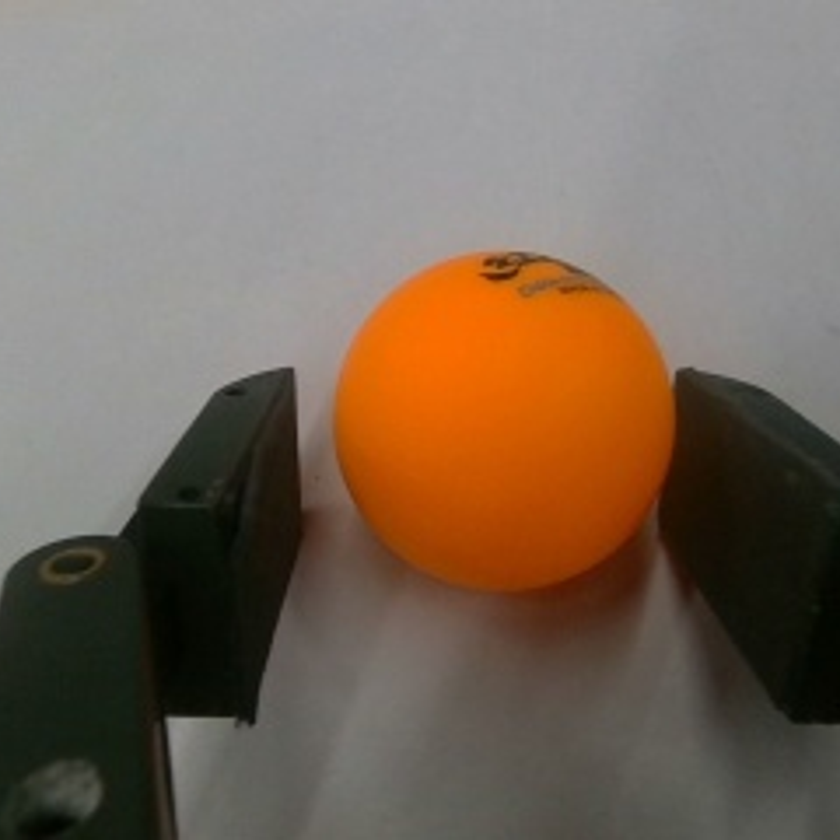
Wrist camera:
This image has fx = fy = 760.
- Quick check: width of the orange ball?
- 3.2 cm
